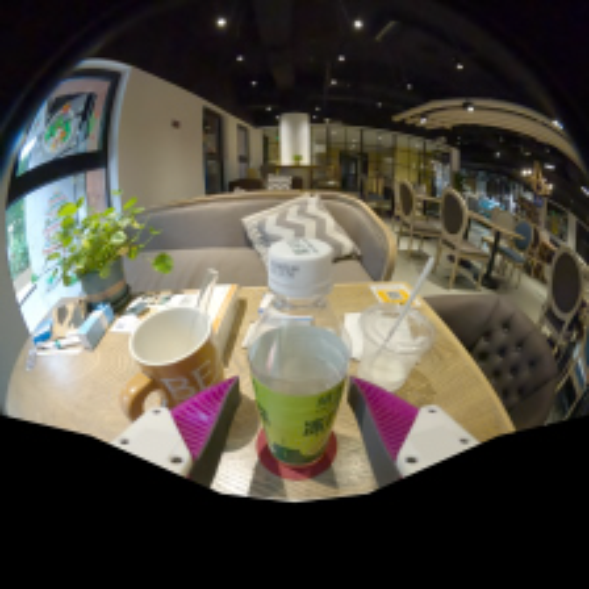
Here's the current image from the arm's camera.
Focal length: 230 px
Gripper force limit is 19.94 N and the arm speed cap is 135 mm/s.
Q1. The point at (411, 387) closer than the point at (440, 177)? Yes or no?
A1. yes

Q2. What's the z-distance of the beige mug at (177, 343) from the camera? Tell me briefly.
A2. Roughly 0.227 metres from the viewpoint.

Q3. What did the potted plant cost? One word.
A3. Unknown

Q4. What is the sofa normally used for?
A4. Sitting on

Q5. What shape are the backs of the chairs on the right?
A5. The chair backs are oval.

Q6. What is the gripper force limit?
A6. The gripper force limit is 19.94 N.

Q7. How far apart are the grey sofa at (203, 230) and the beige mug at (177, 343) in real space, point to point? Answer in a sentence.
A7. It comes to 1.281 metres.

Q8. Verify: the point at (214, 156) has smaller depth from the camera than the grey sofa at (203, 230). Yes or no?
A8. no

